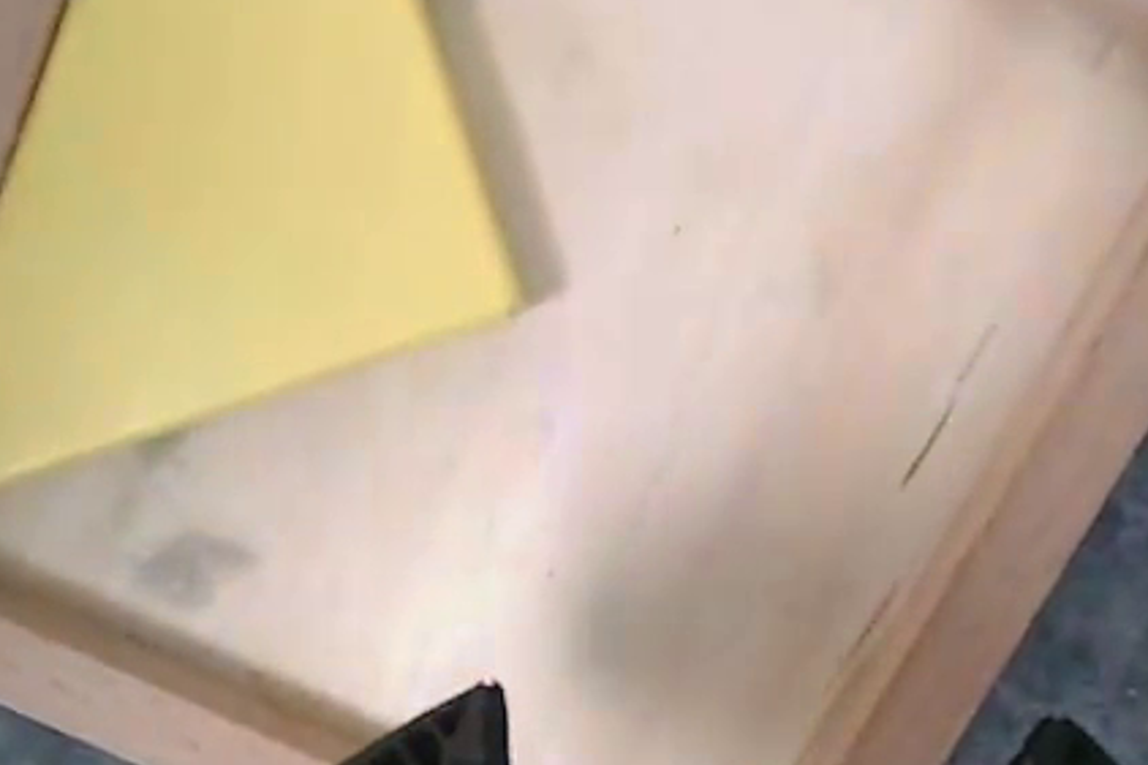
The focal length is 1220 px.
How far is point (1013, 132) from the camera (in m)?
0.124
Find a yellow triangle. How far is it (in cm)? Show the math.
Position in the image: (218, 186)
Edge pixels: (71, 2), (211, 414)
Span in the image = √((211 − 71)² + (414 − 2)²) = 435 px
Real span ≈ 4.1 cm
Depth = focal length × real span ÷ span in the image = 1220 × 4.1 ÷ 435 = 11.5 cm
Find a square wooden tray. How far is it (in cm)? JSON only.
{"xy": [1073, 510], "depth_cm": 12.7}
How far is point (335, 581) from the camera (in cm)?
13.7
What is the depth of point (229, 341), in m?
0.124
